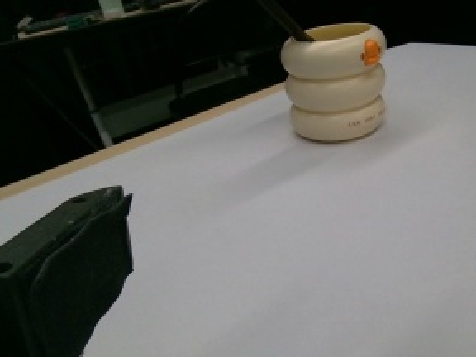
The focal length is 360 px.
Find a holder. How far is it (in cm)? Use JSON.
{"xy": [334, 80], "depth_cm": 33.4}
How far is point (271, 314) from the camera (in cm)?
20.4
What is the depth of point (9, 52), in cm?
90.0
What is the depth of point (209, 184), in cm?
34.0
